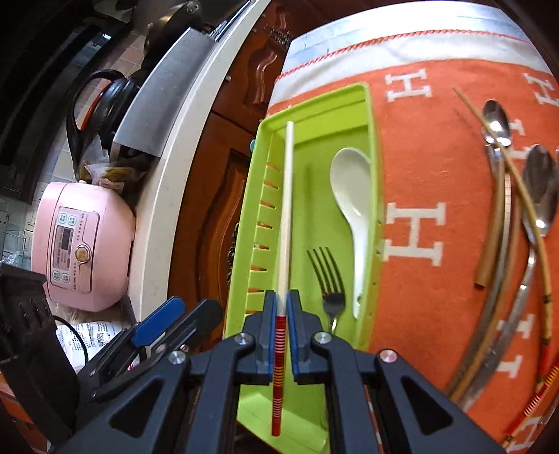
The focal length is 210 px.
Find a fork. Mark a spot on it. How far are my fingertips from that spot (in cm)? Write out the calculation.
Where the fingertips would meet: pixel (282, 300), depth ≈ 12.9 cm
Fork: pixel (328, 275), depth ≈ 16.8 cm
Ahead = object depth − fingertip depth = 16.8 − 12.9 = 3.9 cm
Right of the fingertips ≈ 3.8 cm
Down from the fingertips ≈ -0.9 cm
Straight-line distance = √(ahead² + right² + down²) = √(3.9² + 3.8² + (-0.9)²) = 5.5 cm
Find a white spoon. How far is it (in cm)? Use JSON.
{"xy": [351, 188], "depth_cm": 15.3}
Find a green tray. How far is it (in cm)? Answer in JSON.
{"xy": [374, 147], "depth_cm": 11.4}
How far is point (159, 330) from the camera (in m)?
0.148
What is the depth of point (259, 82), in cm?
39.0
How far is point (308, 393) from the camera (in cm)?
15.6
